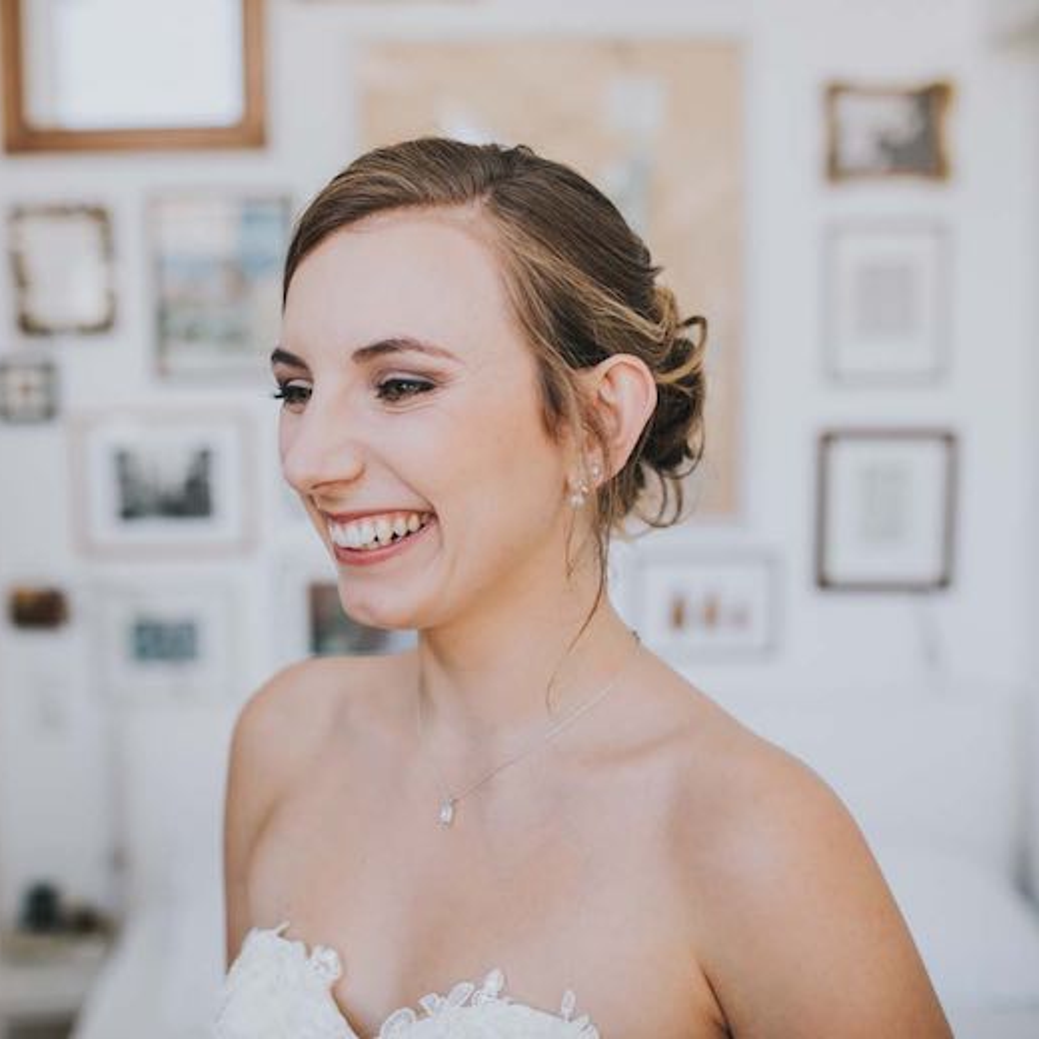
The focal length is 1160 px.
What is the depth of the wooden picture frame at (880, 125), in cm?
271.1
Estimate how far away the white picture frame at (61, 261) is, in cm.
276.8
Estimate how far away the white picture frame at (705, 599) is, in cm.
280.9
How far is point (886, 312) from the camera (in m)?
2.740
